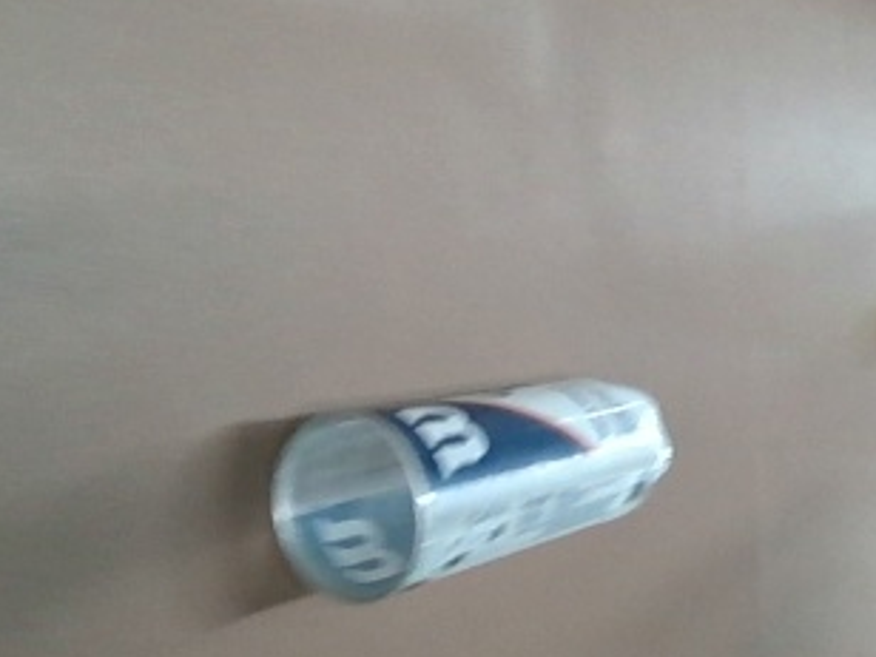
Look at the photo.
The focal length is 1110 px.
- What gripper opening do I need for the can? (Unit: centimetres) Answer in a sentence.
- The width of the can is 7.0 centimeters.
